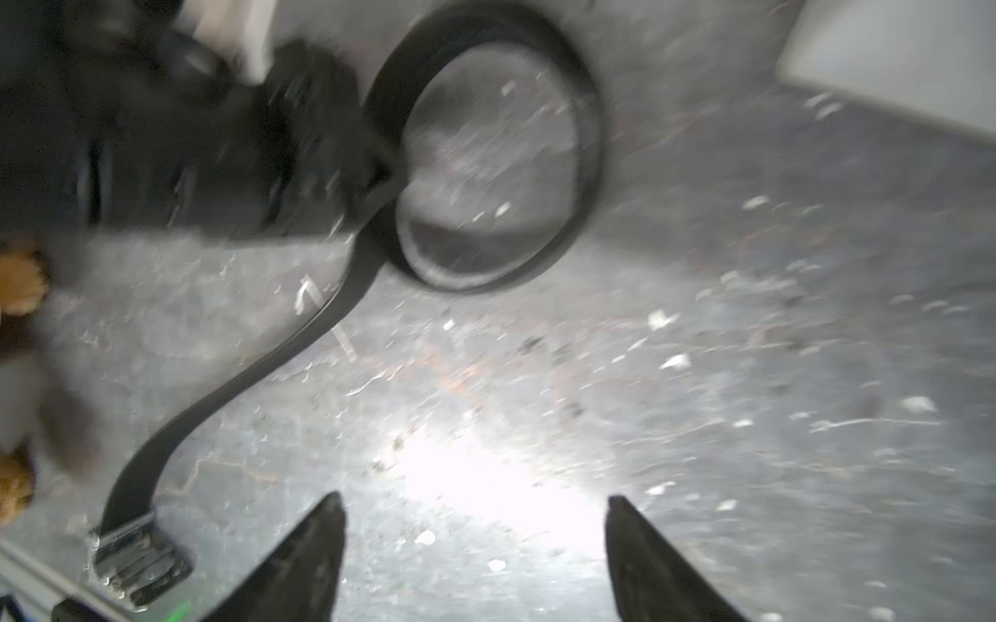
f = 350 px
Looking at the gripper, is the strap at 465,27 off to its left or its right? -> left
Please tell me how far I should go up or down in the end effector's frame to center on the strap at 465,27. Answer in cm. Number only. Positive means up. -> 13.9
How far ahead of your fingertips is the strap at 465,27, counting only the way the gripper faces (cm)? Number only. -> 20.5
